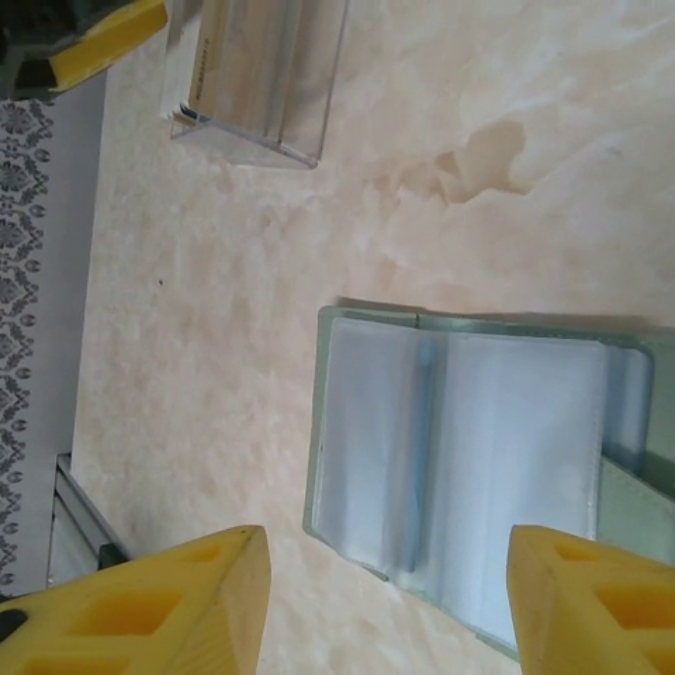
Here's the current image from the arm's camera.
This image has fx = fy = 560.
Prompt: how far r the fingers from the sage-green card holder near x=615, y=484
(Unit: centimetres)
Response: Around 7.7 cm, I'd say.

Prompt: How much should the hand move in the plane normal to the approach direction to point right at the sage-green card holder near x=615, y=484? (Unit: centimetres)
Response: It's 5.9 cm right and 2.2 cm down.

